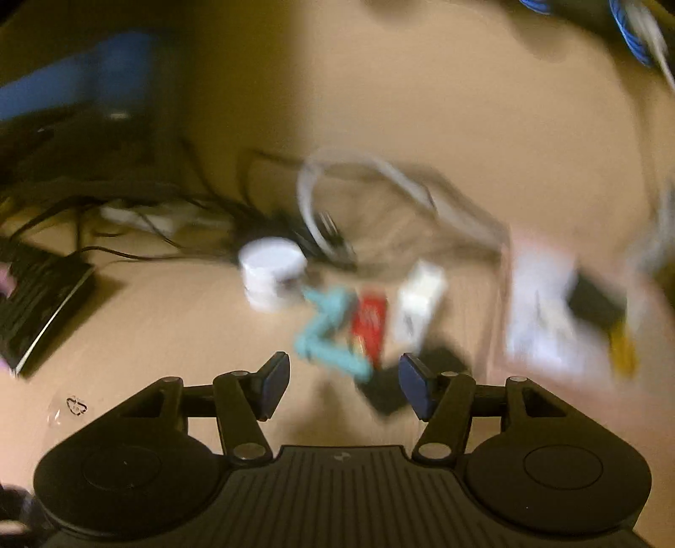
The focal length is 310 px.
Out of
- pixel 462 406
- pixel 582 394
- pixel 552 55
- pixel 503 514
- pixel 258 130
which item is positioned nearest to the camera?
pixel 503 514

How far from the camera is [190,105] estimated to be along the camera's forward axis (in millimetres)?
329

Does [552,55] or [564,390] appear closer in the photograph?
[564,390]

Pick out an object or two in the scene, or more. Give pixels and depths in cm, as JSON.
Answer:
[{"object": "white charger", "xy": [417, 299], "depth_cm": 21.0}, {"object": "pink box", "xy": [548, 307], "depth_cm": 25.3}]

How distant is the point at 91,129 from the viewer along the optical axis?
21.5 cm

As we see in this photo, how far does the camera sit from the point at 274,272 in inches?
9.00

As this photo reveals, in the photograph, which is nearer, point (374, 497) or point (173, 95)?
point (374, 497)

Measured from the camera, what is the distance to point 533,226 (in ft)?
0.973

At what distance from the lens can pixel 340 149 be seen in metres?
0.320

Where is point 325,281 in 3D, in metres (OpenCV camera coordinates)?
(-0.012, -0.003, 0.285)

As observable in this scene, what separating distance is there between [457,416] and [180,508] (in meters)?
0.065

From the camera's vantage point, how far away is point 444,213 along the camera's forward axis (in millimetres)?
325

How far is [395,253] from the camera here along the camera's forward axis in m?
0.333

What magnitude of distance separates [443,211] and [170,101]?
28.6 cm

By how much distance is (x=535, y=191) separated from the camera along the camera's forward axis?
0.914ft

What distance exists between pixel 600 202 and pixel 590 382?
0.209 metres

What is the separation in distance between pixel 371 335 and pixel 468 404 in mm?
137

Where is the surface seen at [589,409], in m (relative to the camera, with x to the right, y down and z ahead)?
(0.180, 0.090, 0.160)
